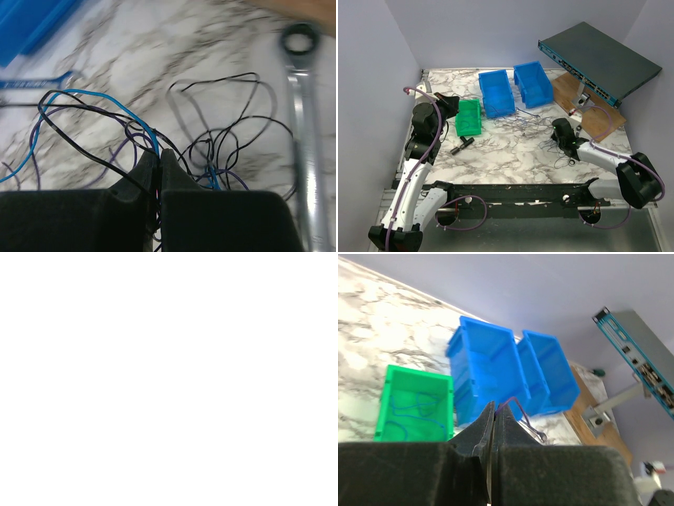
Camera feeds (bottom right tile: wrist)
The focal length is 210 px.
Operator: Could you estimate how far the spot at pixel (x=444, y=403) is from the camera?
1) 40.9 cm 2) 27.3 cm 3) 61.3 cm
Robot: 1)
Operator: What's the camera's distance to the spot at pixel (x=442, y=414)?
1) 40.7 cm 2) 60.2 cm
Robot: 1)
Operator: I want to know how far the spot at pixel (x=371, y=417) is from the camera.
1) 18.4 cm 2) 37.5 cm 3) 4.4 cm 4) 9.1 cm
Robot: 2)
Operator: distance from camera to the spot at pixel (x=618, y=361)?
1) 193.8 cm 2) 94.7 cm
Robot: 2)
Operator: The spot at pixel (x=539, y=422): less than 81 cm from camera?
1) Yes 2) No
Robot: 1)
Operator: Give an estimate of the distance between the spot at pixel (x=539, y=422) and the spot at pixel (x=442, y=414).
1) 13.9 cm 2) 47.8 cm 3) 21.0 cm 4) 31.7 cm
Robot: 4)
